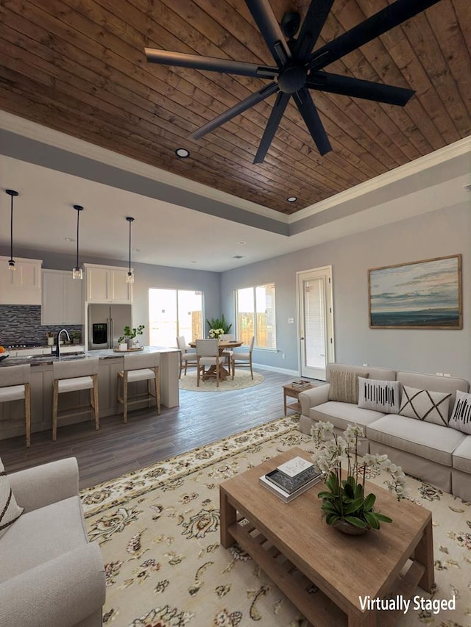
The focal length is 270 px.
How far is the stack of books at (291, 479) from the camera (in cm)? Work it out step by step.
Opposite edges: (270, 491), (314, 464)
Actual size ≈ 31.5 cm
Apparent size = √((314 − 270)² + (491 − 464)²) = 52 px
Distance from the camera = focal length × actual size ÷ apparent size = 270 × 31.5 ÷ 52 = 163.6 cm
